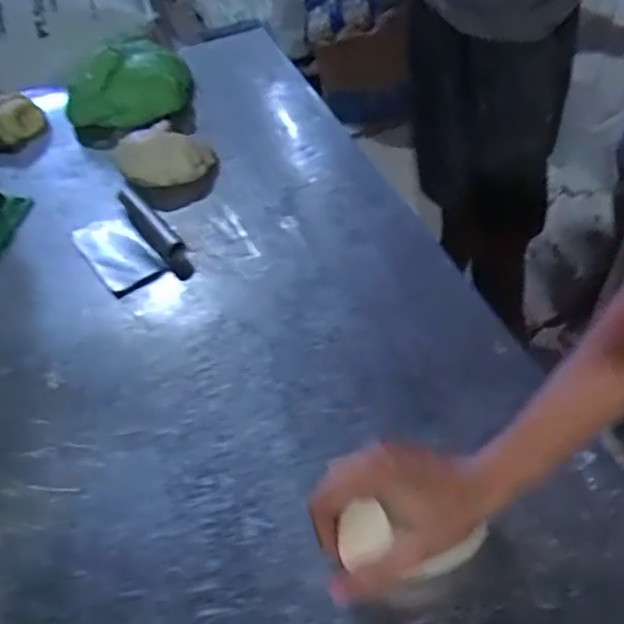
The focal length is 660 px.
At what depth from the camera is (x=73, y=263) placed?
0.728 m

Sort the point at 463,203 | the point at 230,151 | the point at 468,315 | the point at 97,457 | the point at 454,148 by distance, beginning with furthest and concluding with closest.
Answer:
the point at 463,203
the point at 454,148
the point at 230,151
the point at 468,315
the point at 97,457

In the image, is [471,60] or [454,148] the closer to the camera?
[471,60]

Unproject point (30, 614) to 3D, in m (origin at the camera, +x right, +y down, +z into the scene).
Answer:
(-0.201, 0.216, 0.473)

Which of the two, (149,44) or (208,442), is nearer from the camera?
(208,442)

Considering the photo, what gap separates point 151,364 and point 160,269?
0.126 metres

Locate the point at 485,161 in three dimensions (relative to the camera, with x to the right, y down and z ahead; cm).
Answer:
(30.2, -26.1, 115.1)

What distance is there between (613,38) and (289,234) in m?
0.957

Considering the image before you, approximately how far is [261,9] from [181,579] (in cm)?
224.4

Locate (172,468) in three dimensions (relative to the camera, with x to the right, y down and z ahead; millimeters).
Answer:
(-115, 130, 548)

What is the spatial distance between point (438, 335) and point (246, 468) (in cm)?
21.4

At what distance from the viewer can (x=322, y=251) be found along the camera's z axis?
0.718 m

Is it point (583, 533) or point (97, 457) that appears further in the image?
point (97, 457)

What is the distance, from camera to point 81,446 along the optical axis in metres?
0.565

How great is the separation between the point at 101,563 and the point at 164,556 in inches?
1.86

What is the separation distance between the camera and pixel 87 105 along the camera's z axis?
859 millimetres

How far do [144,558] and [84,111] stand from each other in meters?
0.608

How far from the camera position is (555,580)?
1.507 ft

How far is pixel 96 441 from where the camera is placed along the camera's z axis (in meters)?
0.567

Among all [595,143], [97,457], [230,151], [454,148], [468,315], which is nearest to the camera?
[97,457]

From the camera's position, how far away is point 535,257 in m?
1.428

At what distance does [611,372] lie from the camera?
1.347 ft

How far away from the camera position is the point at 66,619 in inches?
18.41
